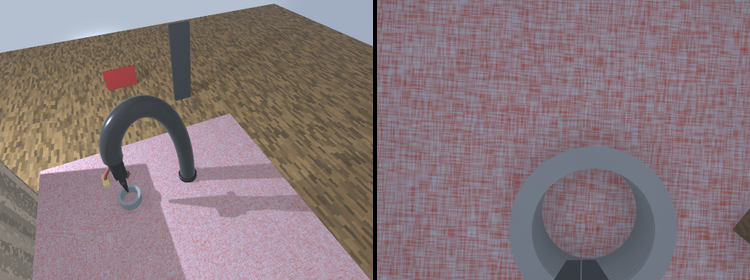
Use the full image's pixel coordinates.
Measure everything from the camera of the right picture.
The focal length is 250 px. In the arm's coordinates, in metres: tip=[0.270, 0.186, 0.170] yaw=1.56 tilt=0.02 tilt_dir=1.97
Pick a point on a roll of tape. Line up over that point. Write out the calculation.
Roll of tape: at (619, 265)
Spot straight below the gripper: (578, 214)
Offset right in the image ≈ 0.028 m
Offset up in the image ≈ -0.030 m
Image right, in the arm's axes = (cos(yaw), sin(yaw)) = (cos(1.56), sin(1.56)) = (0.011, 1.000)
Image up, in the arm's axes = (-sin(yaw), cos(yaw)) = (-1.000, 0.011)
Move = offset right × image right + offset up × image up = 0.028 × (0.011, 1.000) + (-0.030) × (-1.000, 0.011) = (0.030, 0.028) m
Goal = tip + move = (0.270, 0.186) + (0.030, 0.028) = (0.300, 0.214) m
Length of the move = √(0.030² + 0.028²) = 0.041 m
Lined up to begin with (within 0.02 m)? 0.041 ≥ 0.02, so no
